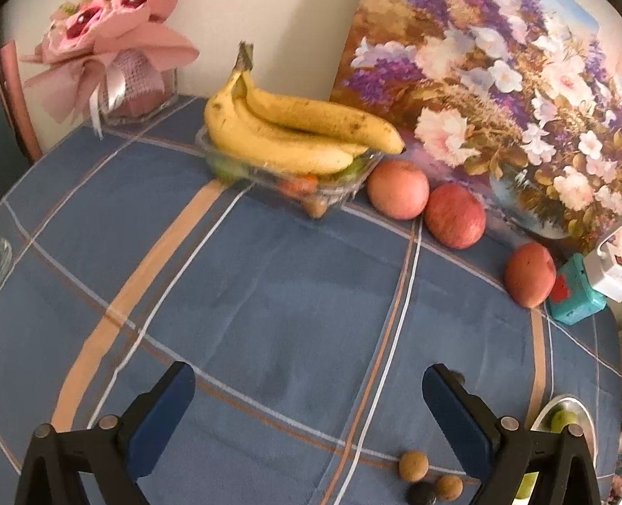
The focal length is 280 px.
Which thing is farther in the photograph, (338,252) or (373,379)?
(338,252)

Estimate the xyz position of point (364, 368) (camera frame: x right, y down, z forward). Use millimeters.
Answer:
(44, 93, 205)

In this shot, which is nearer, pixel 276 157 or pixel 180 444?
pixel 180 444

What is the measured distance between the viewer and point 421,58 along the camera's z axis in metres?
0.235

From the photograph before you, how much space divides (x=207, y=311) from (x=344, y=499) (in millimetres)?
188

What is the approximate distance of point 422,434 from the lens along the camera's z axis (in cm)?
17.8

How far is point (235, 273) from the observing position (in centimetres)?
23.5

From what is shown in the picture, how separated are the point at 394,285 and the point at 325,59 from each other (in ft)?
1.075

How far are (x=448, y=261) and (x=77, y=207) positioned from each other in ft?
1.488

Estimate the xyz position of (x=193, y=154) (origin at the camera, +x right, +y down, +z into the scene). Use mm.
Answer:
(-153, -133, 324)

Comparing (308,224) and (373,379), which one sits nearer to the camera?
(373,379)

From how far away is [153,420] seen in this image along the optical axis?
0.062 metres

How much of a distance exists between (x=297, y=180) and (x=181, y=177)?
0.492ft

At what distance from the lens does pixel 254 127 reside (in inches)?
10.82

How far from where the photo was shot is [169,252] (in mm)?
236

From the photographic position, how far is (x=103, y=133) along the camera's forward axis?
1.130ft

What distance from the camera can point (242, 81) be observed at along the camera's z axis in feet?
0.855
